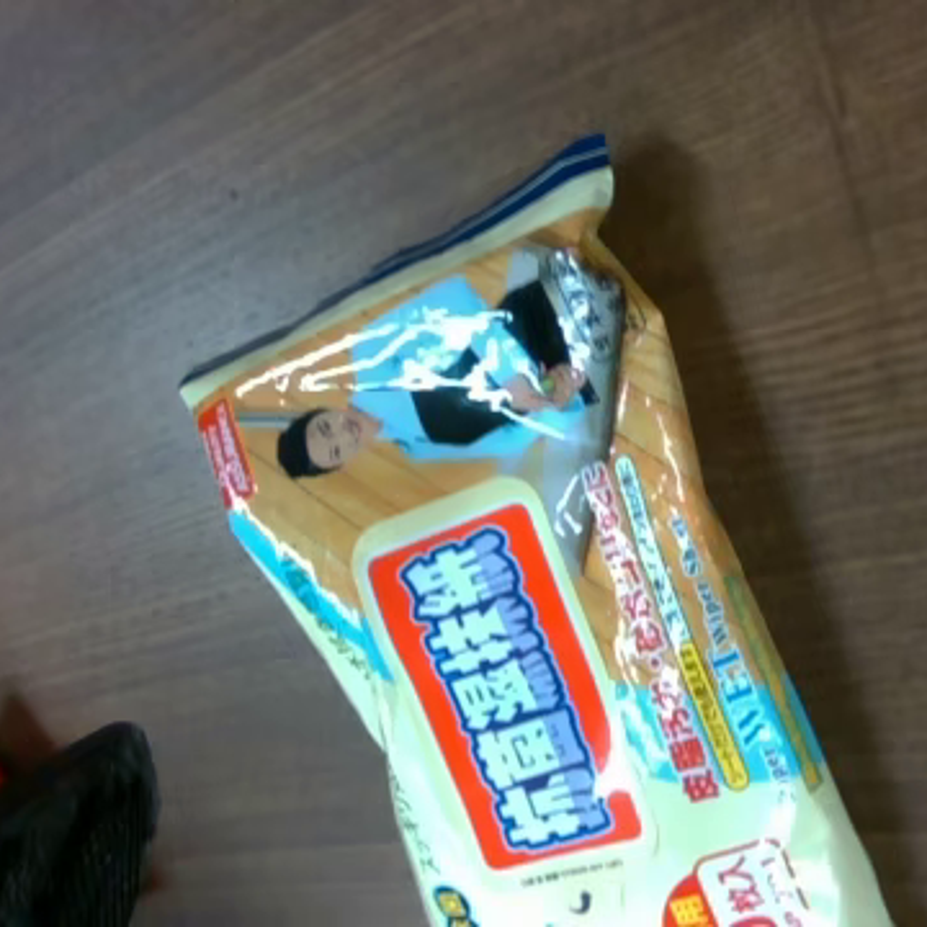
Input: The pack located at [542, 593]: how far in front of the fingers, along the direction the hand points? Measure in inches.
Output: about 3.7 in
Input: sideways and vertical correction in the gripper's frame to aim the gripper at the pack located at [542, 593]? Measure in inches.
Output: 0.2 in to the left, 1.5 in down
